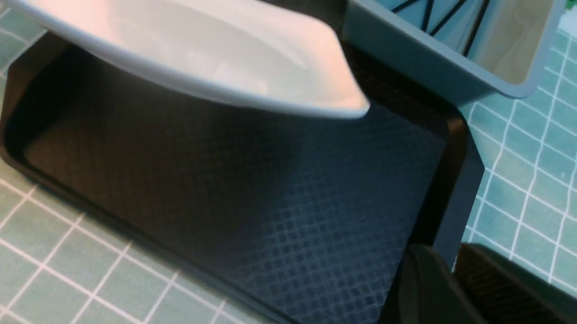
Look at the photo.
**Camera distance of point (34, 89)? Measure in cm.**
35.8 centimeters, roughly.

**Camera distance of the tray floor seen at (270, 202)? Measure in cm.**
39.0 centimeters, roughly.

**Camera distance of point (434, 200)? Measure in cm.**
42.2 centimeters, roughly.

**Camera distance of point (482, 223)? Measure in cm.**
44.1 centimeters, roughly.

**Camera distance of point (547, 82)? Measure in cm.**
54.3 centimeters, roughly.

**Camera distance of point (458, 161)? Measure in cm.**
43.3 centimeters, roughly.

